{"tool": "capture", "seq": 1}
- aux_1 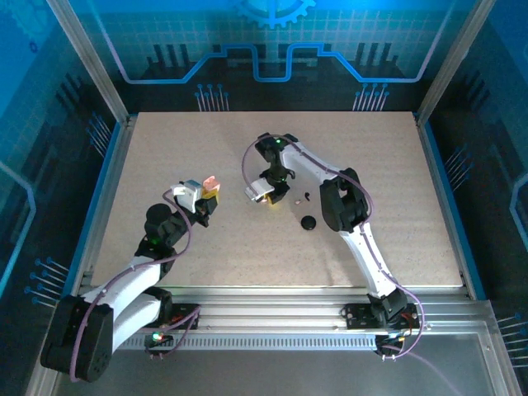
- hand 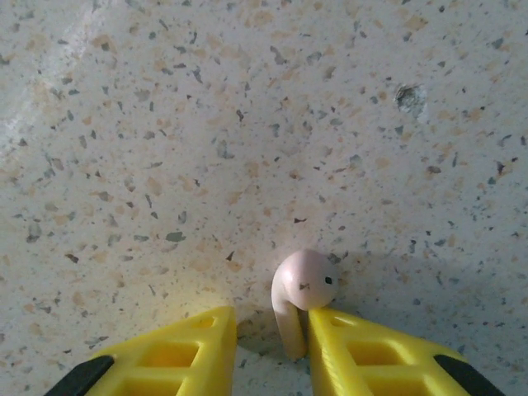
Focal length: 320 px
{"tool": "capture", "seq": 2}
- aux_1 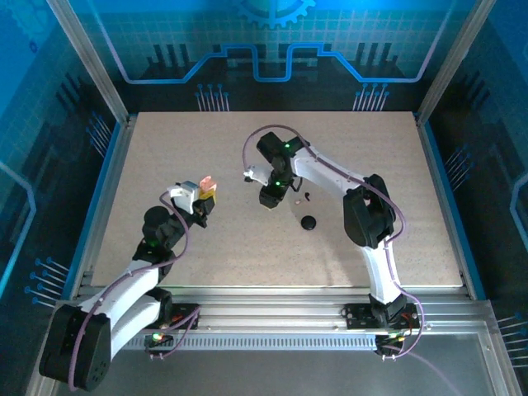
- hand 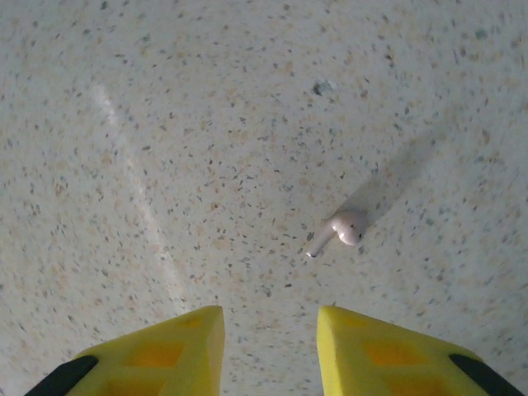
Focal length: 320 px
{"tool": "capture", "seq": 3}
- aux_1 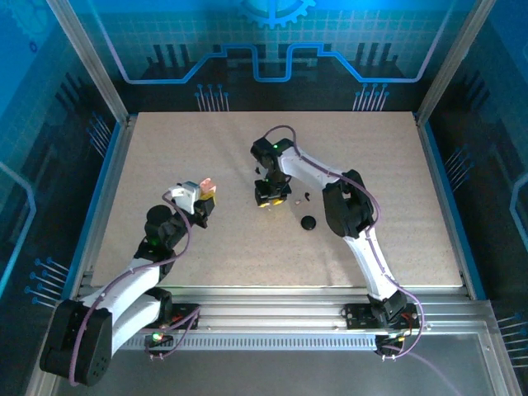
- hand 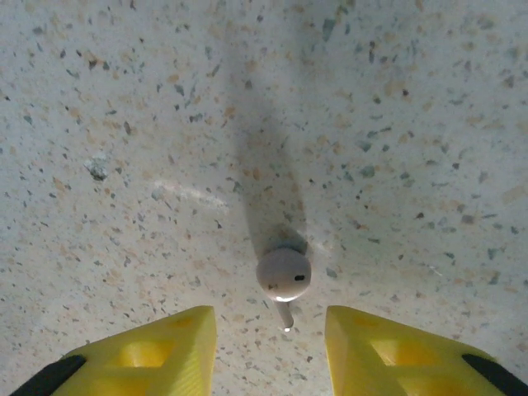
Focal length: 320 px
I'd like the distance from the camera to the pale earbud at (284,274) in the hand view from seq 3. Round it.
The depth is 10 centimeters.
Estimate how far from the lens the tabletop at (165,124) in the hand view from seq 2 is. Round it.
Somewhere near 17 centimeters.
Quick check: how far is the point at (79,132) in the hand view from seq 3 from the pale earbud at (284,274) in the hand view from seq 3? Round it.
8 centimeters or so.
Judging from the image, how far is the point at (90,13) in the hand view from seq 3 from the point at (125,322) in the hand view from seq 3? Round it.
approx 12 centimeters
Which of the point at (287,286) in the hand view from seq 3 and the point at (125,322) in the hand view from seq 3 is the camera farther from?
The point at (125,322) in the hand view from seq 3 is the more distant one.
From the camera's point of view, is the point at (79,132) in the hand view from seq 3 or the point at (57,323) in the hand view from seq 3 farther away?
the point at (57,323) in the hand view from seq 3
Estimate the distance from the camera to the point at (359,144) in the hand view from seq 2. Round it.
Approximately 15 centimeters.
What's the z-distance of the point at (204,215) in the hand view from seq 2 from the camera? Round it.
It's 17 centimeters away.
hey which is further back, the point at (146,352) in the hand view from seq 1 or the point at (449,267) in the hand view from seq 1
It would be the point at (449,267) in the hand view from seq 1.
